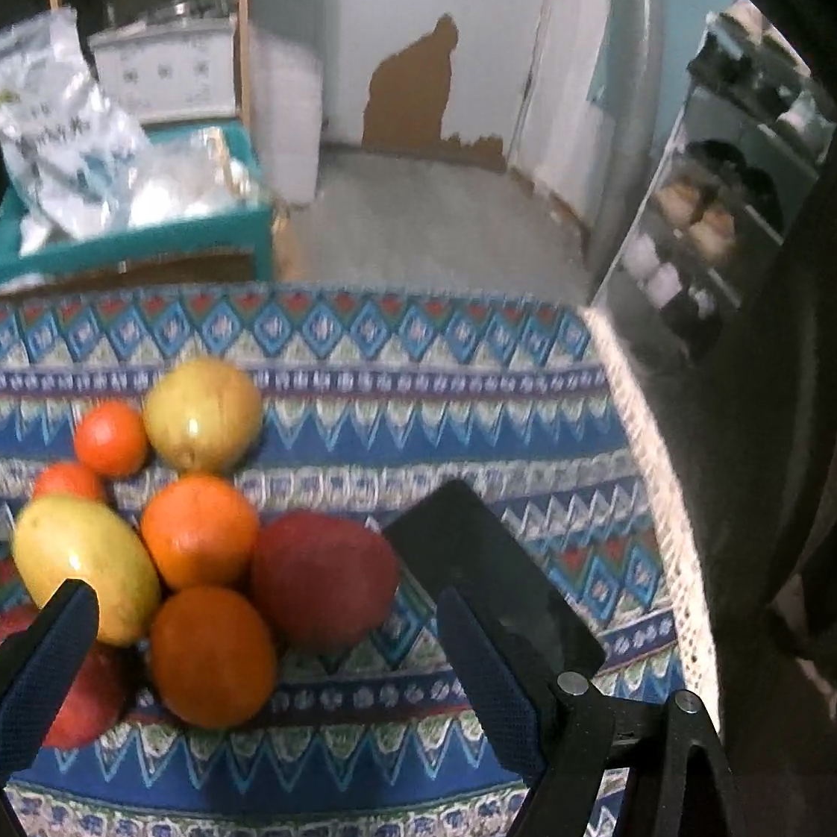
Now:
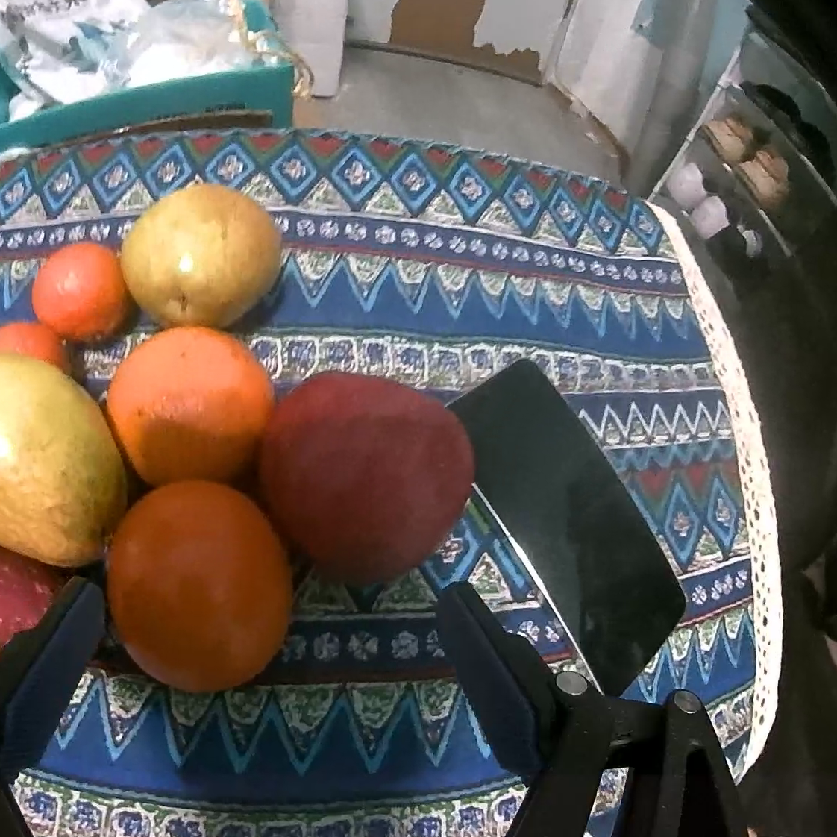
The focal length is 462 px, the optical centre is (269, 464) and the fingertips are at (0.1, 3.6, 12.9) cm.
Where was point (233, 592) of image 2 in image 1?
[235, 660]
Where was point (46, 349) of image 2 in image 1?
[91, 488]
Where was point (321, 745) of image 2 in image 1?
[302, 771]
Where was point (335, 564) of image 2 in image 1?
[306, 642]
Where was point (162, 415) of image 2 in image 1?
[184, 544]
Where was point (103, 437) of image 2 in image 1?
[143, 557]
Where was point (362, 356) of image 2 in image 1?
[327, 486]
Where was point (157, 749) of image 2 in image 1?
[181, 777]
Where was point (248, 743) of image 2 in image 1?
[249, 771]
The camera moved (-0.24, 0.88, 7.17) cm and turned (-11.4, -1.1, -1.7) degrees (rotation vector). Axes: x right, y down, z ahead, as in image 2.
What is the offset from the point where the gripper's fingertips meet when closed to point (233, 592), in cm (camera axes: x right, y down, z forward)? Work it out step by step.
In image 1: (235, 660)
Lens distortion: too large to triangulate
Depth by eye ≈ 11.9 cm
Right of the camera = (x − centre x) × depth / focal length = (233 − 269) × 11.9 / 462 = -0.9 cm
Down from the camera = (y − centre y) × depth / focal length = (592 − 464) × 11.9 / 462 = 3.3 cm
From the fingertips = (right, down, depth) − fingertips = (-0.9, 3.3, 11.9) − (0.1, 3.6, 12.9) = (-1.0, -0.3, -1.0) cm
If I closed now, would that point be between the fingertips? yes
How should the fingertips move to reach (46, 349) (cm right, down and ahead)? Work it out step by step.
In image 1: (91, 488)
Lens distortion: too large to triangulate
Depth by eye ≈ 17.1 cm
Right of the camera ≈ -9.2 cm
Down from the camera ≈ -4.8 cm
From the fingertips = (right, down, depth) − fingertips = (-9.2, -4.8, 17.1) − (0.1, 3.6, 12.9) = (-9.3, -8.4, 4.2) cm
If I closed now, would that point be between the fingertips? no
